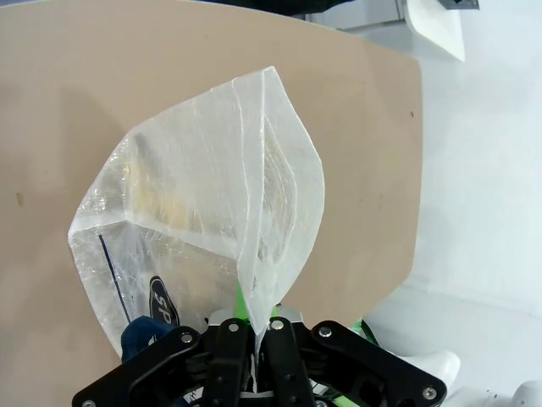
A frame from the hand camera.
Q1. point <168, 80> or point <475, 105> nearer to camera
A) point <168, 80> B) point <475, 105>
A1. A)

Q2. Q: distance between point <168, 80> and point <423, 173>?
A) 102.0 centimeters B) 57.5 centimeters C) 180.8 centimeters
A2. A)

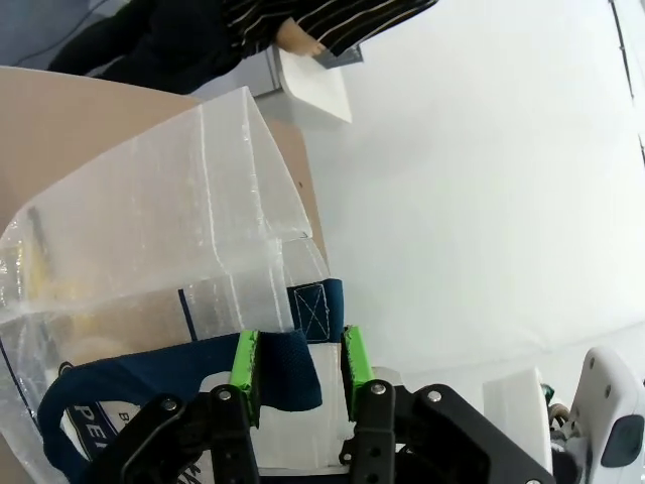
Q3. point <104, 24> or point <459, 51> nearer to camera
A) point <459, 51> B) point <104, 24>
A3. B)

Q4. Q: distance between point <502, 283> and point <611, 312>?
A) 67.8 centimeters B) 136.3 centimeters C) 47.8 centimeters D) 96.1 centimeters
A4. C)

